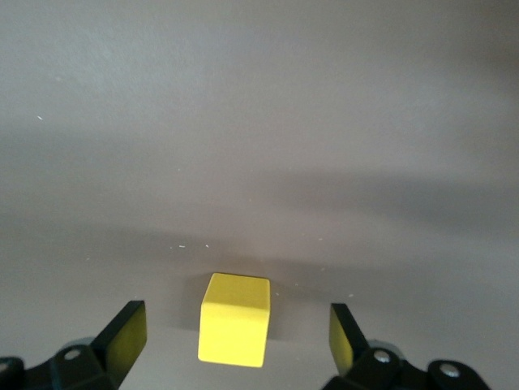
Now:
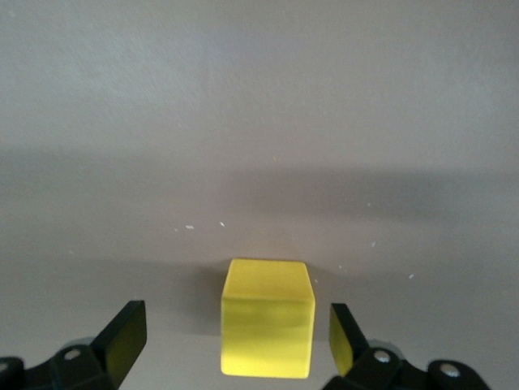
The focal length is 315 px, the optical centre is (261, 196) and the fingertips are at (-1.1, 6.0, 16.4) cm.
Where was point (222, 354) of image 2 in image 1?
[199, 346]
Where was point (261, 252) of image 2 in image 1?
[236, 269]
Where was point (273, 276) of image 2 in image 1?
[242, 290]
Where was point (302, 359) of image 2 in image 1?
[259, 354]
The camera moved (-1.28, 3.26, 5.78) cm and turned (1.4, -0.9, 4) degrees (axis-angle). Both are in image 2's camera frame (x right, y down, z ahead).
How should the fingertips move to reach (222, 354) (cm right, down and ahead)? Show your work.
In image 1: (199, 346)
Lens distortion: small
With the camera's turn undone = (199, 346) rotated by (-1.4, 0.9, -4) degrees = (214, 359)
Disparity in x = 214 - 222 = -8 px, too small to triangulate
Estimated depth ~ 17.4 cm
Right of the camera = (x - centre x) * depth / focal length = (222 - 261) * 17.4 / 315 = -2.2 cm
Down from the camera = (y - centre y) * depth / focal length = (354 - 196) * 17.4 / 315 = 8.7 cm
Offset = (right, down, depth) - fingertips = (-2.2, 8.7, 17.4) - (-1.1, 6.0, 16.4) = (-1.1, 2.7, 1.0) cm
If I closed now, would that point be between the fingertips? no
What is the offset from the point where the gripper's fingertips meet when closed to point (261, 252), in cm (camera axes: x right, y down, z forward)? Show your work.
In image 1: (236, 269)
Lens distortion: small
With the camera's turn undone = (236, 269) rotated by (-1.4, 0.9, -4) degrees = (246, 278)
Disparity in y = 278 - 252 = 26 px
Pixels from centre = 278 - 196 = 82 px
Depth = (focal length * move down - pixels from centre * move ahead) / disparity = (315 * 3.26 - 82 * 5.78) / 26 = (1026.9 - 473.96) / 26 = 552.94 / 26 = 21.3 cm
Right of the camera = (x - centre x) * depth / focal length = (261 - 261) * 21.3 / 315 = 0.0 cm
Down from the camera = (y - centre y) * depth / focal length = (252 - 196) * 21.3 / 315 = 3.8 cm
Offset = (right, down, depth) - fingertips = (0.0, 3.8, 21.3) - (-1.1, 6.0, 16.4) = (1.1, -2.2, 4.9) cm
If I closed now, would that point be between the fingertips? no
